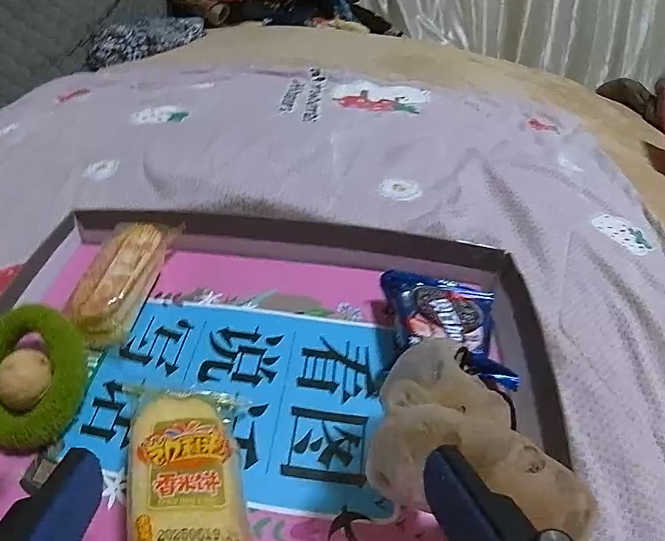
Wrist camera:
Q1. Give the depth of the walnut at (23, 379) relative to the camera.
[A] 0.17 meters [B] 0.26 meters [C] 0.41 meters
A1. [A] 0.17 meters

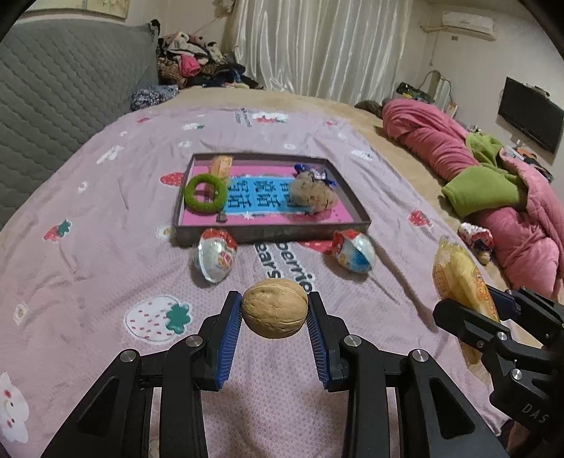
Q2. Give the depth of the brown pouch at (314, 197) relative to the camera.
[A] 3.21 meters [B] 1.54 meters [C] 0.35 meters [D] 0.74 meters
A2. [C] 0.35 meters

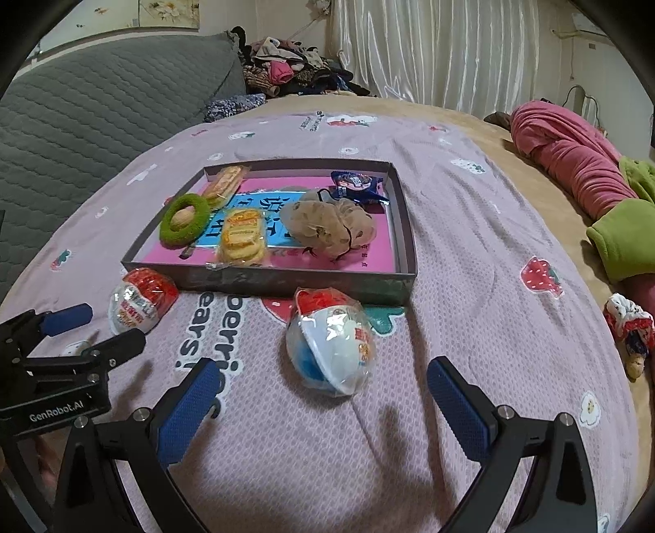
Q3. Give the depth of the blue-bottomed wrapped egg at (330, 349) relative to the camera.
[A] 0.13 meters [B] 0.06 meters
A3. [A] 0.13 meters

